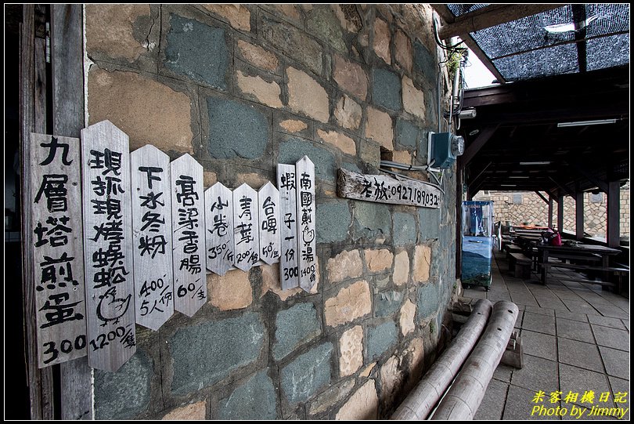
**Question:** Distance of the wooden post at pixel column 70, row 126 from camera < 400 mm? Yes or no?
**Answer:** no

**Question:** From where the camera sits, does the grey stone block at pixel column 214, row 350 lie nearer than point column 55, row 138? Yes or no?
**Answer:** no

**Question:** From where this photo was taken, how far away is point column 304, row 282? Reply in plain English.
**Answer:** Point column 304, row 282 sits about 1519 mm away.

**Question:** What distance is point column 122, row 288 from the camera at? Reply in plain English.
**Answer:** Approximately 1016 mm.

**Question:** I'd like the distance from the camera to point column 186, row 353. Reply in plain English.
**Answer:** Roughly 1163 mm.

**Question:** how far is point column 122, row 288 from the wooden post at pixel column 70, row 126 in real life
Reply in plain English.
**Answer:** That's roughly 480 mm.

